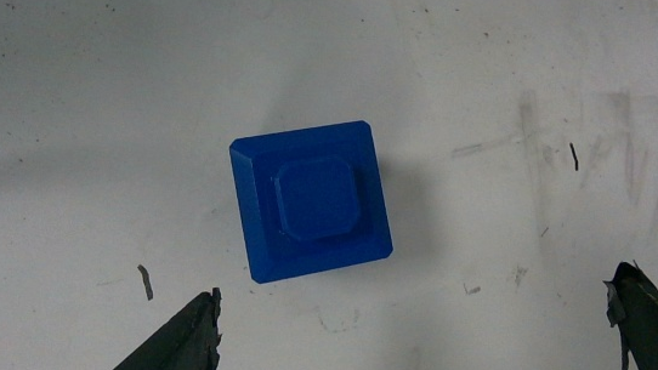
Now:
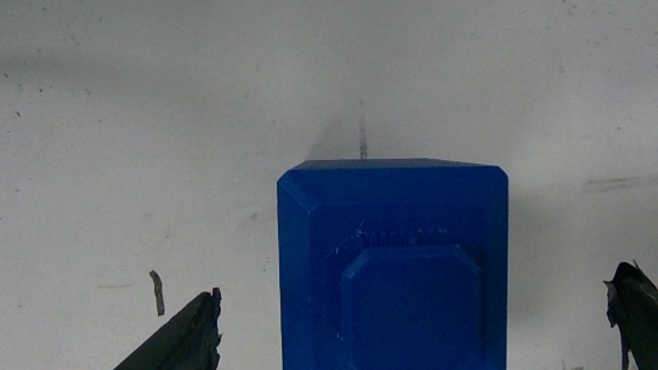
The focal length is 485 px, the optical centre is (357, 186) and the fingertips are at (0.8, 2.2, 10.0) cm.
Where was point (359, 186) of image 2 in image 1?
[280, 140]
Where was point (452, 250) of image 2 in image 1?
[333, 156]
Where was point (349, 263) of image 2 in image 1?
[277, 173]
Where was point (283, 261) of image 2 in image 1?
[241, 199]
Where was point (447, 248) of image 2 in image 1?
[331, 155]
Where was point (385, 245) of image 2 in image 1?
[297, 159]
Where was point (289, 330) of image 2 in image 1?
[249, 235]
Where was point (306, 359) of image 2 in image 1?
[263, 251]
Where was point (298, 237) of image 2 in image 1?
[248, 179]
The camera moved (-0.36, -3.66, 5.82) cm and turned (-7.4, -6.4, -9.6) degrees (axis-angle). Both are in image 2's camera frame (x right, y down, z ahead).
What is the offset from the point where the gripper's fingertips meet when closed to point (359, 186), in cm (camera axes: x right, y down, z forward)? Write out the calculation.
Same point in image 1: (280, 140)
Lens distortion: small
With the camera's turn undone = (280, 140) rotated by (7.4, 6.4, 9.6) degrees = (348, 69)
Shift in y = 69 - 186 = -117 px
Pixels from centre = 69 - 186 = -117 px
Depth = (focal length * move down - pixels from centre * move ahead) / shift = (485 * (-3.66) - (-117) * 5.82) / (-117) = (-1775.1 - (-680.94)) / (-117) = -1094.16 / (-117) = 9.4 cm
Right of the camera = (x - centre x) * depth / focal length = (359 - 357) * 9.4 / 485 = 0.0 cm
Down from the camera = (y - centre y) * depth / focal length = (186 - 186) * 9.4 / 485 = 0.0 cm
Offset = (right, down, depth) - fingertips = (0.0, 0.0, 9.4) - (0.8, 2.2, 10.0) = (-0.8, -2.2, -0.6) cm
Between the fingers? no
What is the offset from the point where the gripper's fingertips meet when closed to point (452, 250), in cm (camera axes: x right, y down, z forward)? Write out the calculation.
Same point in image 1: (333, 156)
Lens distortion: small
With the camera's turn undone = (333, 156) rotated by (7.4, 6.4, 9.6) degrees = (398, 93)
Shift in y = 93 - 250 = -157 px
Pixels from centre = 93 - 186 = -93 px
Depth = (focal length * move down - pixels from centre * move ahead) / shift = (485 * (-3.66) - (-93) * 5.82) / (-157) = (-1775.1 - (-541.26)) / (-157) = -1233.84 / (-157) = 7.9 cm
Right of the camera = (x - centre x) * depth / focal length = (452 - 357) * 7.9 / 485 = 1.5 cm
Down from the camera = (y - centre y) * depth / focal length = (250 - 186) * 7.9 / 485 = 1.0 cm
Offset = (right, down, depth) - fingertips = (1.5, 1.0, 7.9) - (0.8, 2.2, 10.0) = (0.7, -1.2, -2.1) cm
Between the fingers? no
